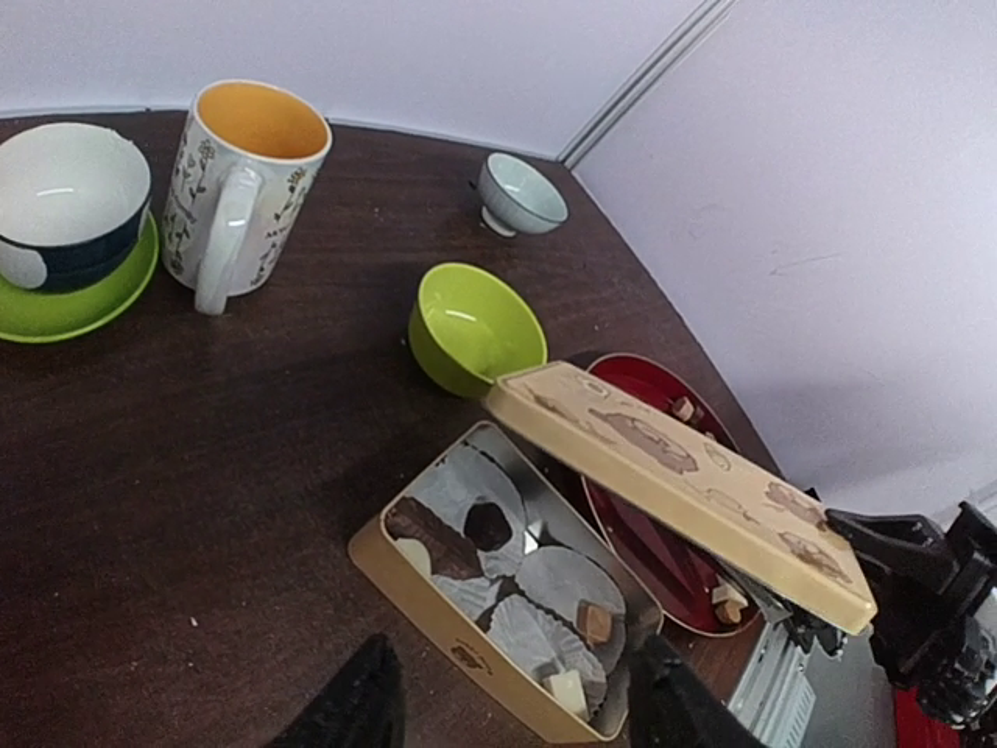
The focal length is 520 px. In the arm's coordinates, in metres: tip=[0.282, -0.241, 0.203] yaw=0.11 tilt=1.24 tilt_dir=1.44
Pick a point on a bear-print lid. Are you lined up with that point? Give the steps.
Bear-print lid: pixel (714, 497)
Spot straight below the gripper: (293, 709)
Error right in the picture ≈ 0.106 m
Error up in the picture ≈ 0.078 m
Picture right, in the arm's axes = (cos(yaw), sin(yaw)) = (cos(0.11), sin(0.11)) = (0.994, 0.110)
Picture up, in the arm's axes = (-sin(yaw), cos(yaw)) = (-0.110, 0.994)
Move = error right × picture right + error up × picture up = 0.106 × (0.994, 0.110) + 0.078 × (-0.110, 0.994) = (0.097, 0.089) m
Goal = tip + move = (0.282, -0.241) + (0.097, 0.089) = (0.379, -0.152) m
Length of the move = √(0.097² + 0.089²) = 0.132 m
Lined up (within 0.02 m)? 0.132 ≥ 0.02, so no
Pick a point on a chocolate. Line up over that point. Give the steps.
Chocolate: pixel (410, 518)
Spot straight below the gripper: (293, 709)
Error right in the picture ≈ 0.045 m
Error up in the picture ≈ 0.121 m
Picture right, in the arm's axes = (cos(yaw), sin(yaw)) = (cos(0.11), sin(0.11)) = (0.994, 0.110)
Picture up, in the arm's axes = (-sin(yaw), cos(yaw)) = (-0.110, 0.994)
Move = error right × picture right + error up × picture up = 0.045 × (0.994, 0.110) + 0.121 × (-0.110, 0.994) = (0.031, 0.125) m
Goal = tip + move = (0.282, -0.241) + (0.031, 0.125) = (0.313, -0.116) m
Length of the move = √(0.031² + 0.125²) = 0.129 m
Lined up to begin with (within 0.02 m)? 0.129 ≥ 0.02, so no
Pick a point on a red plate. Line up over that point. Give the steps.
Red plate: pixel (679, 572)
Spot straight below the gripper: (293, 709)
Error right in the picture ≈ 0.317 m
Error up in the picture ≈ 0.153 m
Picture right, in the arm's axes = (cos(yaw), sin(yaw)) = (cos(0.11), sin(0.11)) = (0.994, 0.110)
Picture up, in the arm's axes = (-sin(yaw), cos(yaw)) = (-0.110, 0.994)
Move = error right × picture right + error up × picture up = 0.317 × (0.994, 0.110) + 0.153 × (-0.110, 0.994) = (0.298, 0.187) m
Goal = tip + move = (0.282, -0.241) + (0.298, 0.187) = (0.580, -0.054) m
Length of the move = √(0.298² + 0.187²) = 0.352 m
Lined up to begin with (within 0.02 m)? 0.352 ≥ 0.02, so no
